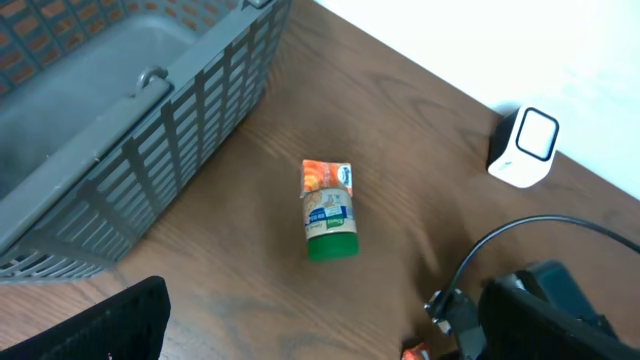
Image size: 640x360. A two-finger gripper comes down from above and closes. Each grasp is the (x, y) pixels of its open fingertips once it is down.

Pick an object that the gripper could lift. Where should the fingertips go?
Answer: [[296, 203], [354, 209]]

